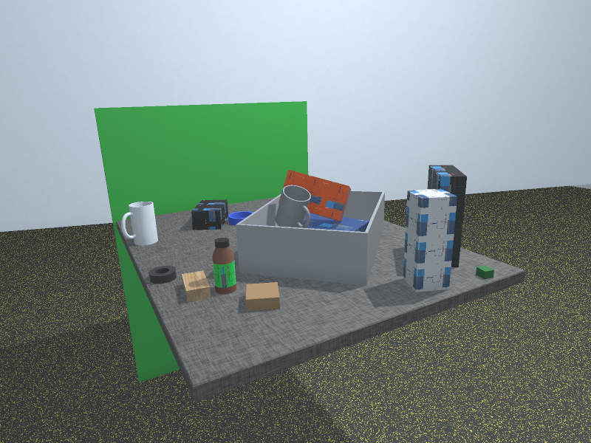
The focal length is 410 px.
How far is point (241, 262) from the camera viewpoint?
0.96 metres

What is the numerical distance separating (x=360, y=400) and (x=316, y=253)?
0.85 m

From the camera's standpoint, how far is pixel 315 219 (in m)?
1.15

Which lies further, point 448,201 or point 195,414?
point 195,414

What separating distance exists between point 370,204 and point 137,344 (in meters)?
1.04

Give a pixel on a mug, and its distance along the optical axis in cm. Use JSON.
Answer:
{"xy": [141, 223], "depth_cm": 115.9}

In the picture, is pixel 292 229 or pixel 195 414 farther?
pixel 195 414

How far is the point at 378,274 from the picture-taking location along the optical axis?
0.94 metres

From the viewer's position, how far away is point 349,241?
34.13 inches

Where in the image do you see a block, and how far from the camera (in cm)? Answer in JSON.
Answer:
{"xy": [196, 286], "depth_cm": 84.7}

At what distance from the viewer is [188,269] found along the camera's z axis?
1.00 metres

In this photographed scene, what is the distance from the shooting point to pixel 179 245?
1.17m

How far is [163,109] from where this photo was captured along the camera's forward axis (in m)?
1.42

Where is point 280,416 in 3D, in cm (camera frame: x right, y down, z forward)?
(-5.3, 67.8, 142.3)

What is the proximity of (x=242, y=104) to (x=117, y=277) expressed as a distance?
161.2 cm

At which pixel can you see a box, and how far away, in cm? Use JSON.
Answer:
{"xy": [210, 215], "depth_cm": 129.1}

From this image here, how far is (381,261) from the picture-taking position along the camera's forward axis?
3.332ft

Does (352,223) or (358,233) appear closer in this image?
(358,233)

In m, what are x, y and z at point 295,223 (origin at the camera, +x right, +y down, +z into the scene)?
(-0.001, 0.005, 1.043)

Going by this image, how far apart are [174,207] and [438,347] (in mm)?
1258
